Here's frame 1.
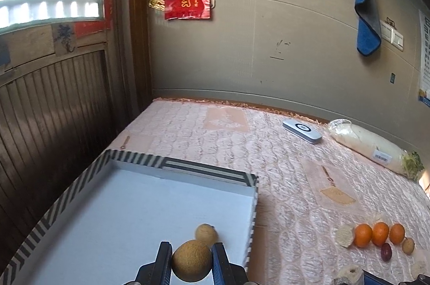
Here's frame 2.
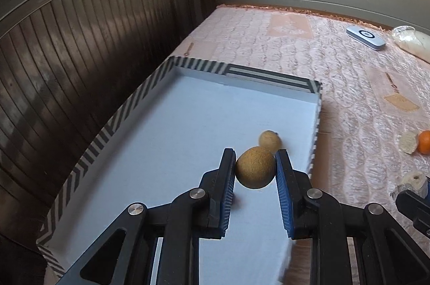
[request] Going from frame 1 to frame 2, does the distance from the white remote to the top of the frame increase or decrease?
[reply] Decrease.
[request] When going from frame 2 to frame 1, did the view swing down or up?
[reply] Up.
